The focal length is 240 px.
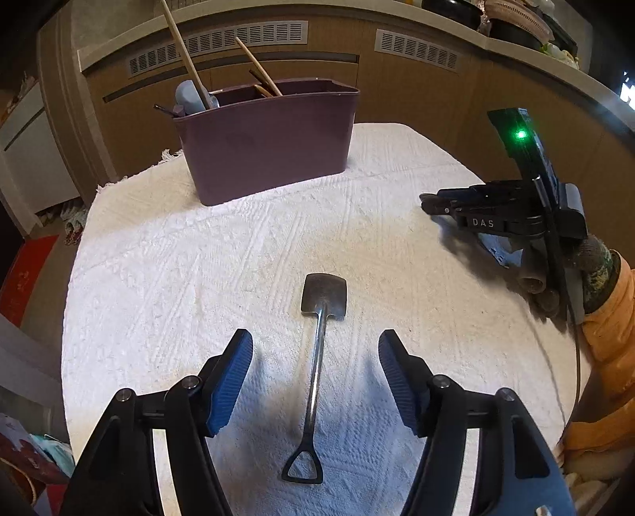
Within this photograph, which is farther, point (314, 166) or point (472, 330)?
point (314, 166)

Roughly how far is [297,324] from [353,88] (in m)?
0.245

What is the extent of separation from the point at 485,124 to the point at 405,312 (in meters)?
0.798

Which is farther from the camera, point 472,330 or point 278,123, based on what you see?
point 278,123

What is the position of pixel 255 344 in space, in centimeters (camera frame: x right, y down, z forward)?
(-4.1, 5.0, 15.7)

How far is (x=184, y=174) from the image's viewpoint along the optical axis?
27.4 centimetres

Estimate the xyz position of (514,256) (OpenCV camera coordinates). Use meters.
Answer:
(0.234, -0.016, 0.220)

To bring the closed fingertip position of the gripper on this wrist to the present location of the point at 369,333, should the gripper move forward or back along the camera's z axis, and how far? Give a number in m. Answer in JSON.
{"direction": "forward", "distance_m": 0.035}

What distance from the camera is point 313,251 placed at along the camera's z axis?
20.6 cm

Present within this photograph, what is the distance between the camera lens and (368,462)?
4.42 inches

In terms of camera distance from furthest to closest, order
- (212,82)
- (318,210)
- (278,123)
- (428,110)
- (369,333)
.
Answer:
(428,110) > (212,82) > (318,210) > (278,123) > (369,333)

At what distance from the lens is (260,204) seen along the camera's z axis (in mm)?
238

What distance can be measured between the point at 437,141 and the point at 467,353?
0.845m

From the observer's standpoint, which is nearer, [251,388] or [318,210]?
[251,388]

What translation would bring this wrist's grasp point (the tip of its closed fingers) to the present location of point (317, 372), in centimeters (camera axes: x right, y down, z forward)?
(0.1, 3.1, 1.6)

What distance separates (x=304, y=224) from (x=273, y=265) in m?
0.054

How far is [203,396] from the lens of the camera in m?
0.067

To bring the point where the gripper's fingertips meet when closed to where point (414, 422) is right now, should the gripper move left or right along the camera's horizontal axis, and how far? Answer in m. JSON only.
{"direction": "right", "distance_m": 0.030}

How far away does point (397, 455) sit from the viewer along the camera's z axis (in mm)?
115

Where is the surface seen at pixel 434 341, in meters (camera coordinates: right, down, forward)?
(0.088, 0.054, 0.162)

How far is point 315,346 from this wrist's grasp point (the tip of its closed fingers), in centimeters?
3.1

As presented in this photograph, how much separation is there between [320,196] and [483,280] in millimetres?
188

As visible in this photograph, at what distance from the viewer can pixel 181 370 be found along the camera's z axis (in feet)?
0.459

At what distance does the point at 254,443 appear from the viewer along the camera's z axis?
117mm

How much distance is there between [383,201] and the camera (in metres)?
0.252

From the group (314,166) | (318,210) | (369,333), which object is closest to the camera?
(369,333)

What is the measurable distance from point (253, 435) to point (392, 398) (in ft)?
0.298
